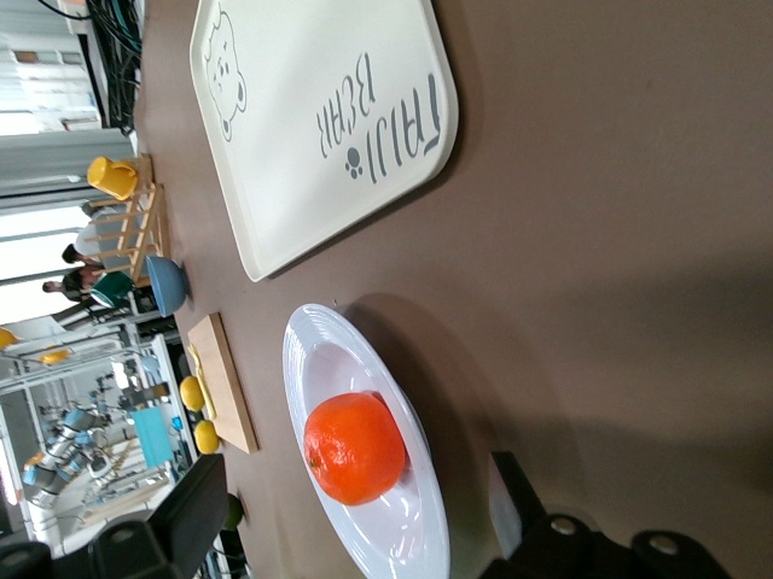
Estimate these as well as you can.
What is the two-direction offset between the gripper axis and the plate seen at (393, 536) in cm?
1.5 cm right, 13.9 cm down
What is the two-direction offset between the gripper axis and the tray seen at (329, 105) in cm?
2.7 cm left, 16.4 cm up
how much further forward from fingertips to the tray seen at (329, 105)
Report lengths in cm.
16.0 cm
Right or left: which way to slide the gripper toward the orange seen at (353, 440)?
left
Forward distance along the approach axis, fingertips to the orange seen at (353, 440) in cm?
13.0 cm
How far forward until the jaws are level with the plate seen at (393, 536) in cm?
16.1 cm
